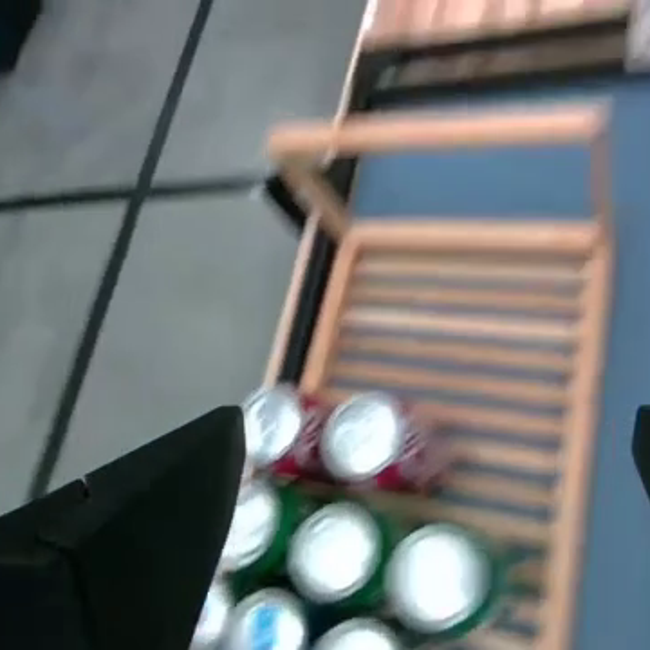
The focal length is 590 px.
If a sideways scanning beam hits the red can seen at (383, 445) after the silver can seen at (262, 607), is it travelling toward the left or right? right
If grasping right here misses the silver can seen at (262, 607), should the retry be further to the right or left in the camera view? left
